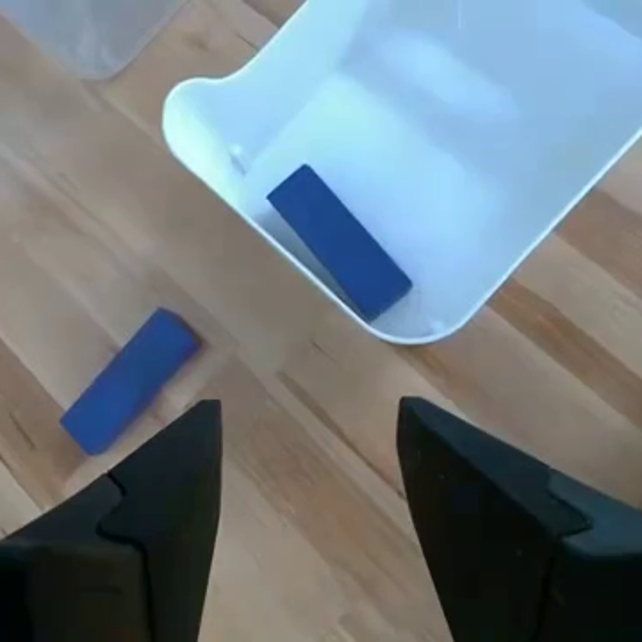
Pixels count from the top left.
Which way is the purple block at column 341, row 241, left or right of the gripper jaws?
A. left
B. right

B.

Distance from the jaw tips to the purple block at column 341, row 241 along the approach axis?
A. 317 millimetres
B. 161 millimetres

B.

